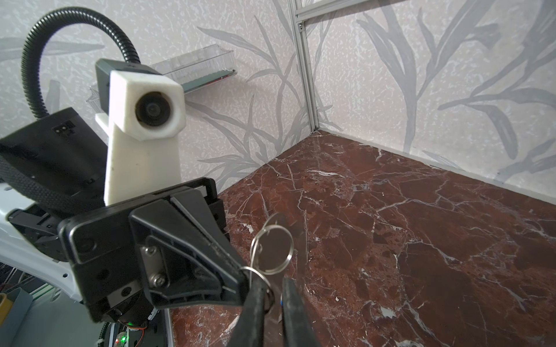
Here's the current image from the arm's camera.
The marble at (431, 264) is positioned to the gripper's right.
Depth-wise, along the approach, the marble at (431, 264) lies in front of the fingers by 18.0 cm.
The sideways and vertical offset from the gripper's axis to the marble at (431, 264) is 29.1 cm to the right and 20.3 cm down.
